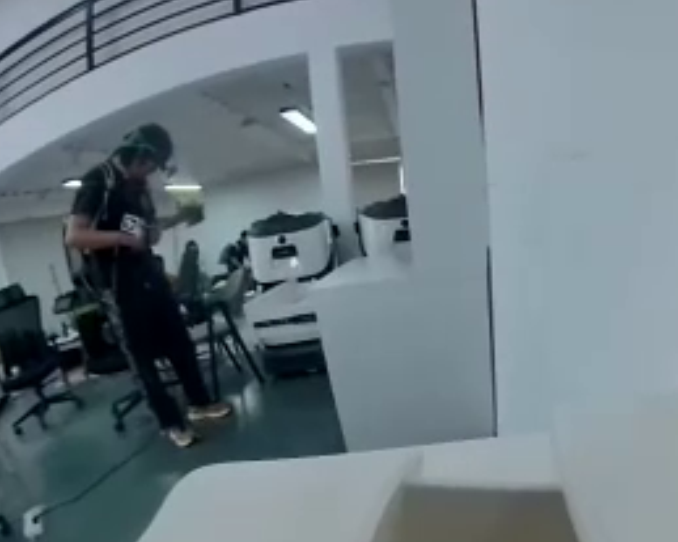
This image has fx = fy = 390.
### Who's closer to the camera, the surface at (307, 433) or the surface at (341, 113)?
the surface at (307, 433)

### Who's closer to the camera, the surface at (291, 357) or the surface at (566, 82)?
the surface at (566, 82)

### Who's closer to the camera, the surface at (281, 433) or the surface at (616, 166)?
the surface at (616, 166)

